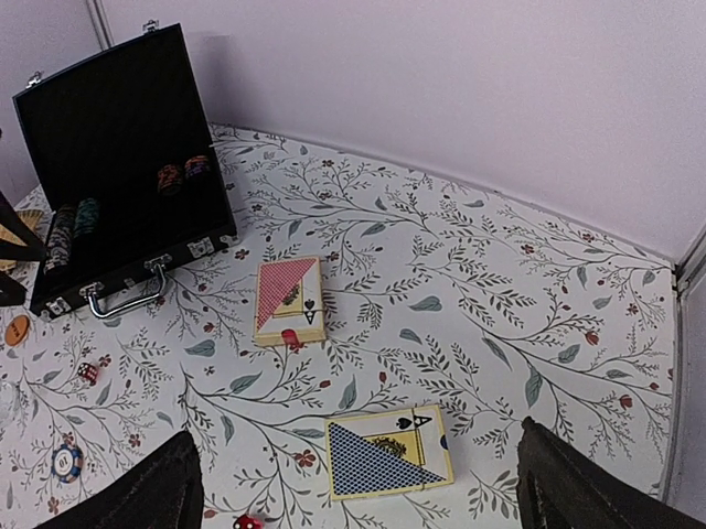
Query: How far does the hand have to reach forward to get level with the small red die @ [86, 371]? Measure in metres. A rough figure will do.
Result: 0.18 metres or so.
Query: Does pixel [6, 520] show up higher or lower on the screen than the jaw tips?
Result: Pixel [6, 520] is lower in the picture.
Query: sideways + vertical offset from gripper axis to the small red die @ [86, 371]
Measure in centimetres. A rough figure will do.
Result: Aligning the claw with the small red die @ [86, 371] in the gripper frame takes 29 centimetres left and 16 centimetres down.
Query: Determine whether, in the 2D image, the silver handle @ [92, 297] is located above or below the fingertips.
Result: The silver handle @ [92, 297] appears above the fingertips in the 2D image.
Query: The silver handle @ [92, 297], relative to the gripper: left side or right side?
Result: The silver handle @ [92, 297]? left.
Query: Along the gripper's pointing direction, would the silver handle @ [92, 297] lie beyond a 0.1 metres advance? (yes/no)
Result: yes
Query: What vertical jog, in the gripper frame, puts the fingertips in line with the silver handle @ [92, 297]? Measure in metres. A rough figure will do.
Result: The TCP, moving up or down in the end effector's frame to center on the silver handle @ [92, 297], needs to go 0.11 metres down.
